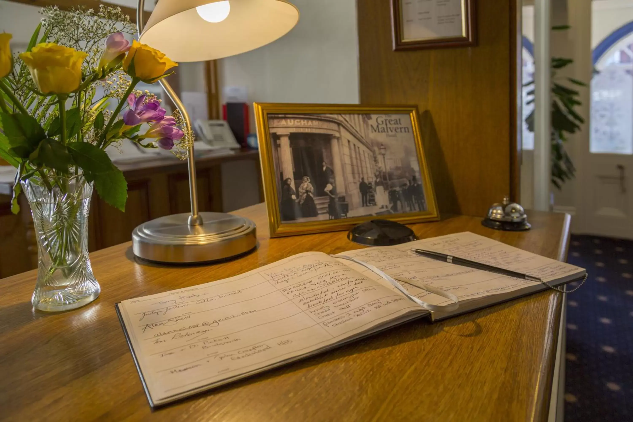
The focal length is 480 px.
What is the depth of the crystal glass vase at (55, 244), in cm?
62.8
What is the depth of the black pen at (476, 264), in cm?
74.2
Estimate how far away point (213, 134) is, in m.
2.90
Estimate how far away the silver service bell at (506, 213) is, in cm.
99.7
